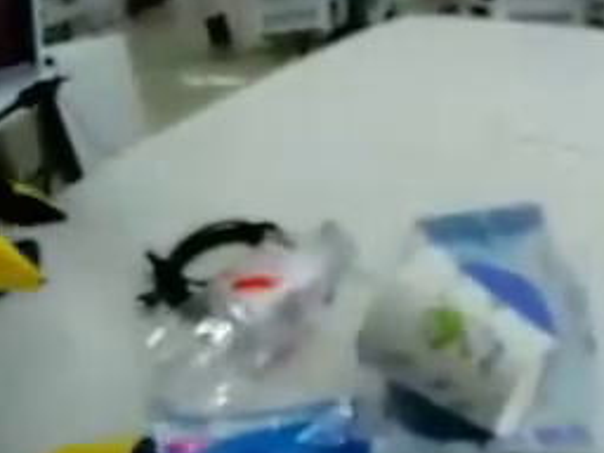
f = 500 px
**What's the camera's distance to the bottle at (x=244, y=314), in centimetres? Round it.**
~29 centimetres

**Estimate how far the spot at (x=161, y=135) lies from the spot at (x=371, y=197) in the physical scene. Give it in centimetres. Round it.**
~39 centimetres

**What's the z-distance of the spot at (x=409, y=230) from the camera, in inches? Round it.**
~16 inches

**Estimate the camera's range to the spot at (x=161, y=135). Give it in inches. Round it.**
~28 inches

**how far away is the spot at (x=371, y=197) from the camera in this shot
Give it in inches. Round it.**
~18 inches

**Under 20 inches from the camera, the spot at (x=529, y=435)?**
yes

